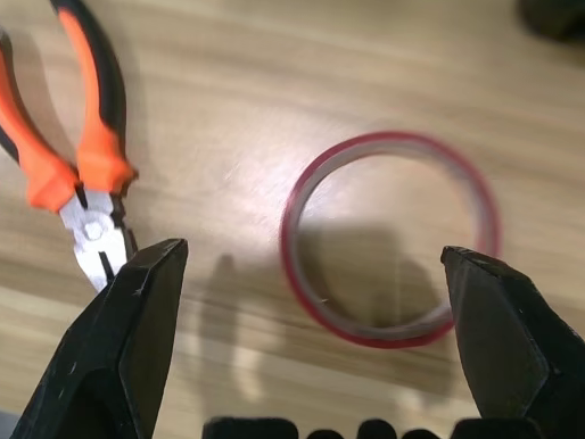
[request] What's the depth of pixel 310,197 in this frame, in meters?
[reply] approx. 0.190 meters
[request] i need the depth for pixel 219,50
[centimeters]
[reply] approx. 19.3 centimeters
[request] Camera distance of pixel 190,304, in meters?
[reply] approx. 0.189 meters
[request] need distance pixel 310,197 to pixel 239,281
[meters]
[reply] approx. 0.046 meters
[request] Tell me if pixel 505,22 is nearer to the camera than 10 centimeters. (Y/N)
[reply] N
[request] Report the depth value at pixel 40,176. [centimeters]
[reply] approx. 17.9 centimeters
